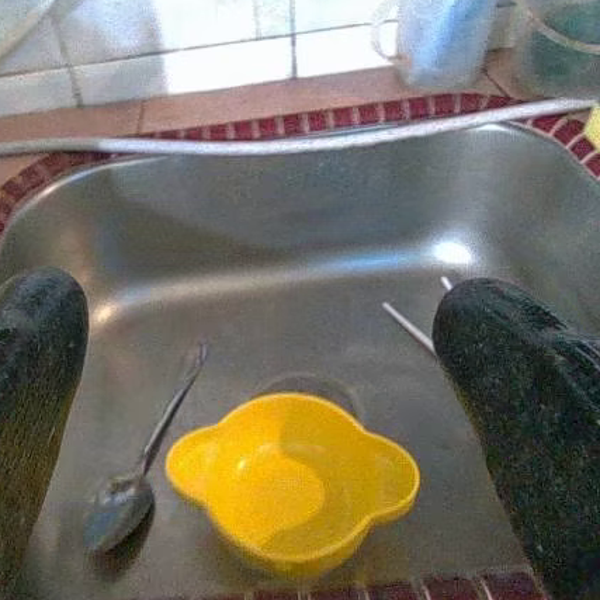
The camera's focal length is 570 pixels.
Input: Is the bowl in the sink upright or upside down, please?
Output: It is upright.
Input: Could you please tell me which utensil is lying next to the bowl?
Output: A metal spoon is lying to the left of the bowl.
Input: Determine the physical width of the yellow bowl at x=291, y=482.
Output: It measures about 10.9 cm.
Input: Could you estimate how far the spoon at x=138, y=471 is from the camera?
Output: Somewhere near 40.5 cm.
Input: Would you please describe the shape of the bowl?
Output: It is round with a rounded, ear-like tab on each side.
